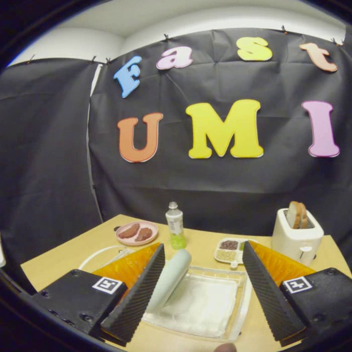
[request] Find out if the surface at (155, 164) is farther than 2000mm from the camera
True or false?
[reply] False.
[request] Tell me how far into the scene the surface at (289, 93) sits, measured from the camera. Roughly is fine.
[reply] That's 528mm.
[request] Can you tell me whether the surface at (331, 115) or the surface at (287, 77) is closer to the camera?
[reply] Closer: the surface at (331, 115)
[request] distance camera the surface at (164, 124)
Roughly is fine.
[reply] 801mm from the camera.
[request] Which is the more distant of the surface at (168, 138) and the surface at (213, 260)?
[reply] Farther: the surface at (168, 138)
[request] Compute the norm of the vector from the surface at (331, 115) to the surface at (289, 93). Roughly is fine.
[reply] That's roughly 246mm.
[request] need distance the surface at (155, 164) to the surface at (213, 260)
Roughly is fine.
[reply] About 600mm apart.
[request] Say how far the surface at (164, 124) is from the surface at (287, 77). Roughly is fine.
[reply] I get 705mm.
